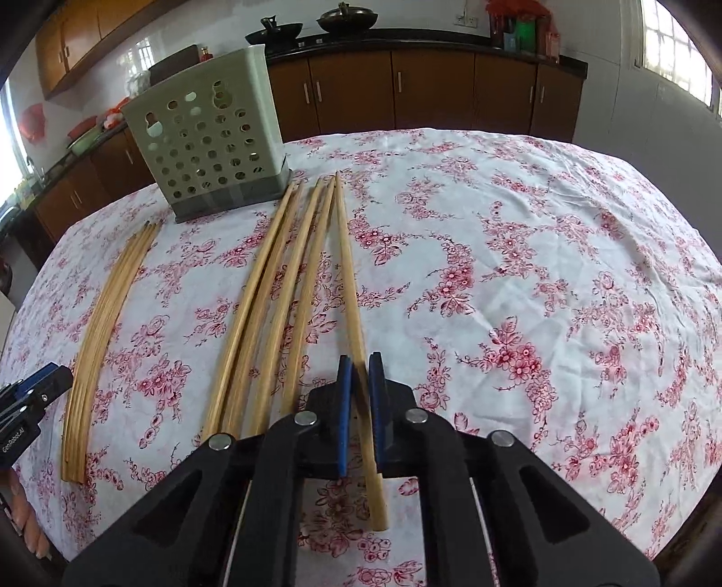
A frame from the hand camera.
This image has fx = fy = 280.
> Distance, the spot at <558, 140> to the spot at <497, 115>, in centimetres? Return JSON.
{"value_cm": 47.3}
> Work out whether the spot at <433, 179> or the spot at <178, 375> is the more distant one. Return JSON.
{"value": "spot at <433, 179>"}
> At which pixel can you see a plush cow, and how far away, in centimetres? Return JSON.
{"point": null, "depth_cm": null}
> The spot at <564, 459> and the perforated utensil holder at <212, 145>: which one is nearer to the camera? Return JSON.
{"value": "spot at <564, 459>"}
